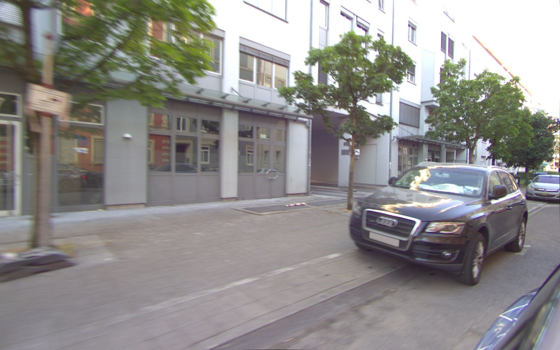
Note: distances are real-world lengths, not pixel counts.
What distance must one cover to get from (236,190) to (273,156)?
4673 millimetres

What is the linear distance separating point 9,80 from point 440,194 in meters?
9.74

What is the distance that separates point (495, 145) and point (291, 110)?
16.7 meters

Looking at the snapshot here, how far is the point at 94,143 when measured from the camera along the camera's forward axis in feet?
33.1

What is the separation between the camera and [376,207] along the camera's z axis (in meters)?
4.35

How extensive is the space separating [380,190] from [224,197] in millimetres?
7123

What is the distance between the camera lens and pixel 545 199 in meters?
15.3

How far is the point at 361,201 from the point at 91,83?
4704mm

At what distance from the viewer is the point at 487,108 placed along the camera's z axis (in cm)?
1726

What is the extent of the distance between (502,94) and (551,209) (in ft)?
20.9

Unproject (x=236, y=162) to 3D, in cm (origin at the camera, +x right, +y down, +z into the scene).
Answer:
(-153, -33, 1122)

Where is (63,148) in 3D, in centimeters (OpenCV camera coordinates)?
(-573, -59, 780)

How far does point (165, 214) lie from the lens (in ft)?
25.3

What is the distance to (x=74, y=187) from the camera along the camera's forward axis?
9.58 meters

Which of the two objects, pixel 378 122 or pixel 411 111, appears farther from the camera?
pixel 411 111

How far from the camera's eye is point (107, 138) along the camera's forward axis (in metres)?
8.34

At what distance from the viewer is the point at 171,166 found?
31.7 feet

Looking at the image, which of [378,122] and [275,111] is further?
[275,111]

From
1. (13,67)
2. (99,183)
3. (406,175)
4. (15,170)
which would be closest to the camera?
(13,67)

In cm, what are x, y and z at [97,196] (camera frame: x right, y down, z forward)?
(-530, 71, 859)

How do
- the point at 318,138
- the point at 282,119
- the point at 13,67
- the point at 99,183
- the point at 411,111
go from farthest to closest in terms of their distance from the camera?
the point at 318,138
the point at 411,111
the point at 282,119
the point at 99,183
the point at 13,67

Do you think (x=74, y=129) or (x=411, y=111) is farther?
(x=411, y=111)

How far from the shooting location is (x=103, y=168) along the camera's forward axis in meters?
8.41
